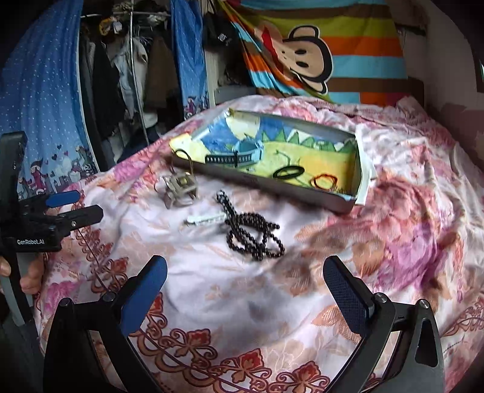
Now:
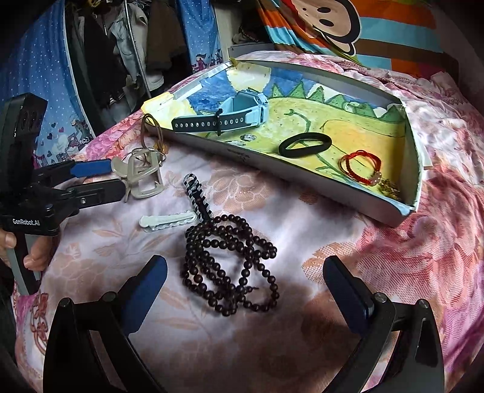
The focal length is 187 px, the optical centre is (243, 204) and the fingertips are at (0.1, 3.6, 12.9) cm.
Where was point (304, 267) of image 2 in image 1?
[295, 237]
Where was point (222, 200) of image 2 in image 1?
[241, 205]
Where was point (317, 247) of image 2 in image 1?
[301, 227]
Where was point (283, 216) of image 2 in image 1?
[279, 213]
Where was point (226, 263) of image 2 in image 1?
[253, 234]
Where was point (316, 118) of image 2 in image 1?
[293, 155]
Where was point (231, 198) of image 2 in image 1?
[247, 204]
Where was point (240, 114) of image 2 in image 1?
[248, 154]
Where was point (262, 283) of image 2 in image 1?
[274, 243]
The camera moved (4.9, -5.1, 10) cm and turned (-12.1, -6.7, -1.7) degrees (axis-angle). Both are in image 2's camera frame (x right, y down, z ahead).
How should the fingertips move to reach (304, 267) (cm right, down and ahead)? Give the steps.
Match in image 1: (295, 237)
Lens distortion: small
Corrected for the turn = (295, 237) rotated by (12.1, 6.7, 1.7) degrees = (318, 200)
Parallax in y = 200 - 267 = -67 px
Pixels from centre = 200 - 204 = -4 px
Depth = (focal length × move down - pixels from centre × move ahead) / parallax = (187 × (-5.1) - (-4) × 10) / (-67) = (-953.7 - (-40)) / (-67) = -913.7 / (-67) = 13.6 cm
Right of the camera ≈ 4.9 cm
Down from the camera ≈ 5.1 cm
From the fingertips = (right, down, depth) - fingertips = (4.9, 5.1, 13.6) - (0.1, 3.6, 12.9) = (4.8, 1.5, 0.7) cm
Would closing now pinch that exact spot? maybe
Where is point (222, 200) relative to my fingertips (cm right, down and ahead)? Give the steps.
Match in image 1: (241, 205)
Lens distortion: small
Corrected for the turn = (241, 205) rotated by (12.1, 6.7, 1.7) degrees = (264, 165)
Parallax in x = 264 - 222 = 42 px
Pixels from centre = 264 - 243 = 21 px
Depth = (focal length × move right - pixels from centre × move ahead) / parallax = (187 × 4.9 - 21 × 10) / 42 = (916.3 - 210) / 42 = 706.3 / 42 = 16.8 cm
Right of the camera = (x - centre x) × depth / focal length = (222 - 243) × 16.8 / 187 = -1.9 cm
Down from the camera = (y - centre y) × depth / focal length = (200 - 204) × 16.8 / 187 = -0.4 cm
From the fingertips = (right, down, depth) - fingertips = (-1.9, -0.4, 16.8) - (0.1, 3.6, 12.9) = (-2.0, -4.0, 3.9) cm
Would closing now pinch that exact spot? no
